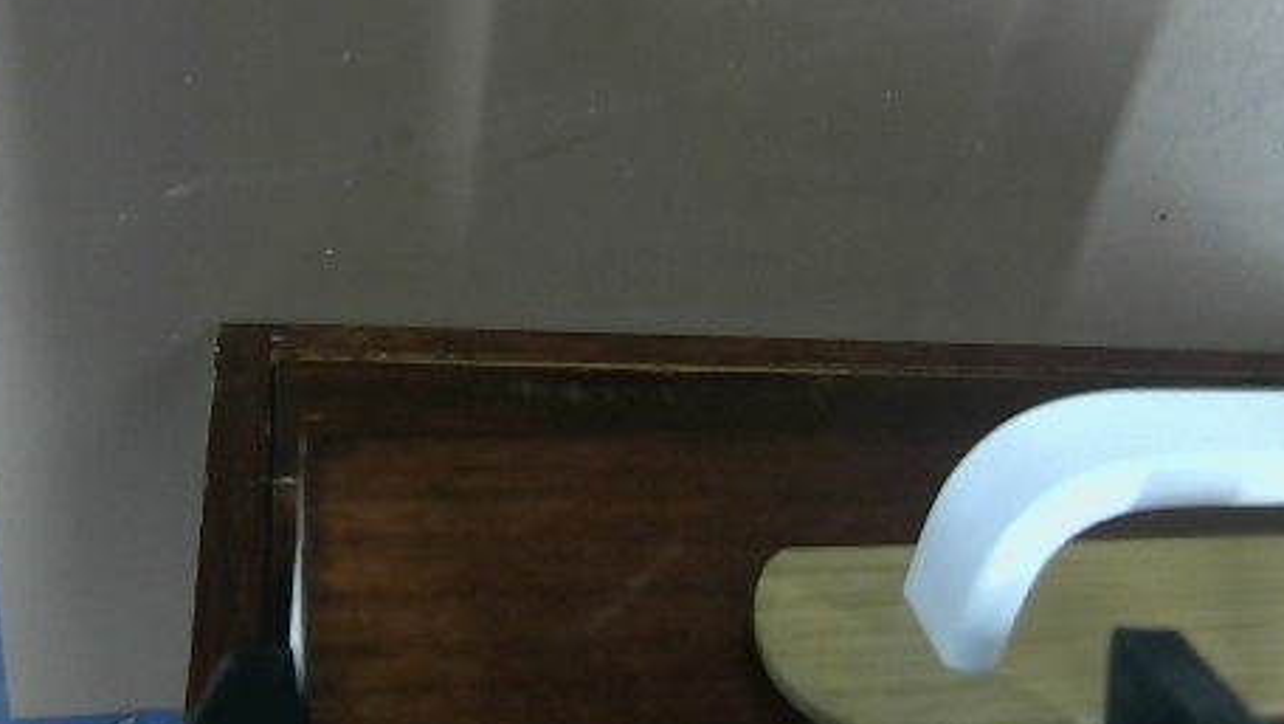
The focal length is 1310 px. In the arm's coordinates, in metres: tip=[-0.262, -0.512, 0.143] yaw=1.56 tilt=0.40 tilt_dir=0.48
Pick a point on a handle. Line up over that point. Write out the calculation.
Handle: pixel (1074, 463)
Where the gripper would land: (517, 165)
Gap right in the picture ≈ 0.064 m
Gap up in the picture ≈ 0.003 m
Picture right, in the arm's axes = (cos(yaw), sin(yaw)) = (cos(1.56), sin(1.56)) = (0.011, 1.000)
Picture up, in the arm's axes = (-sin(yaw), cos(yaw)) = (-1.000, 0.011)
Move = gap right × picture right + gap up × picture up = 0.064 × (0.011, 1.000) + 0.003 × (-1.000, 0.011) = (-0.002, 0.064) m
Target = tip + move = (-0.262, -0.512) + (-0.002, 0.064) = (-0.264, -0.448) m
Distance to move = √((-0.002)² + 0.064²) = 0.064 m
Lined up to begin with (within 0.02 m)? 0.064 ≥ 0.02, so no
